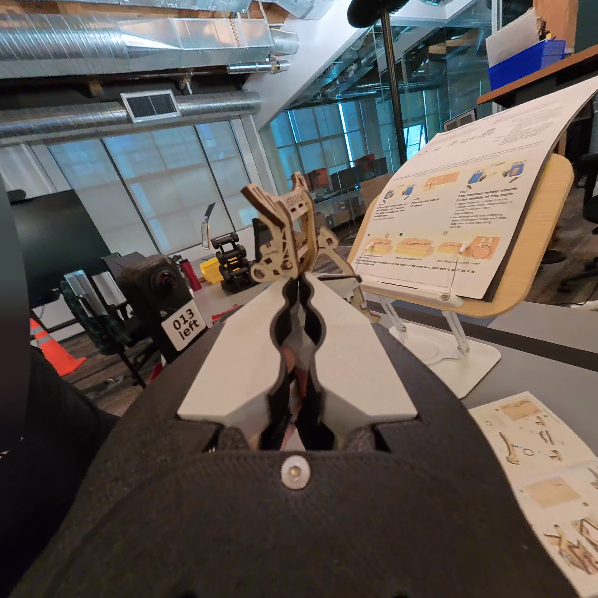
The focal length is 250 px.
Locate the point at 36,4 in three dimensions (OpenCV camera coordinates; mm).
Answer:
(-2320, -2603, 2218)

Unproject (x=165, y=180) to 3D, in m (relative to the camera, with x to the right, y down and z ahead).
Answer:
(-2.439, -2.160, 4.584)

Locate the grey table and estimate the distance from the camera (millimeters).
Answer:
(533, 365), 419 millimeters

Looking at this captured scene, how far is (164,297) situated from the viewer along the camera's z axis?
20.6cm

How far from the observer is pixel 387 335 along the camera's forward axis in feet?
0.29

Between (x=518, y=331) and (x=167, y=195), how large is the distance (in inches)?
212.91

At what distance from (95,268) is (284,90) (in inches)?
147.61

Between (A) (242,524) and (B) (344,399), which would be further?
(B) (344,399)

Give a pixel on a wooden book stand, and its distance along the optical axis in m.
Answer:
(534, 249), 0.310 m

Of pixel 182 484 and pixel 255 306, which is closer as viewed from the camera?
pixel 182 484

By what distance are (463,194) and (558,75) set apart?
1.36 m

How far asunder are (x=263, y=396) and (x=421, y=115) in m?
5.38

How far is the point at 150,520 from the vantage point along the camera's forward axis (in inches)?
1.69

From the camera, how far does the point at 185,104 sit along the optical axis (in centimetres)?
385.7

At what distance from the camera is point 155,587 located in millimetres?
37

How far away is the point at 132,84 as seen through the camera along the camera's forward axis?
368.5 cm

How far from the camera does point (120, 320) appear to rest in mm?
1970

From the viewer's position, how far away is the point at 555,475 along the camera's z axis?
28.0 centimetres

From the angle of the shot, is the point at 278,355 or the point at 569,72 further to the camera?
the point at 569,72
